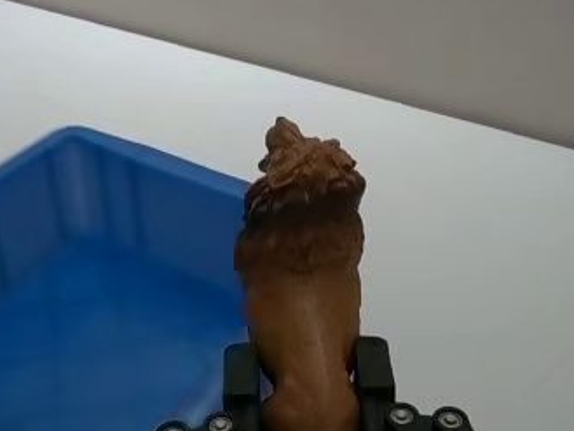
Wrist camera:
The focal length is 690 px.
delta depth point (454, 28) vs point (295, 157)? Use a full sentence. -> The distance from the camera to point (454, 28) exceeds that to point (295, 157) by 35.8 cm.
Compare the depth of point (318, 362) and point (13, 396). Which is farther? Use a full sentence. -> For point (318, 362) versus point (13, 396), the deeper object is point (13, 396).
Point (102, 44) further away than point (440, 23)? Write 1 for yes and 0 for no. -> 1
Compute the norm of the vector from point (13, 396) to point (318, 362). Use a full sentence. -> Between point (13, 396) and point (318, 362), the distance is 22.3 cm.
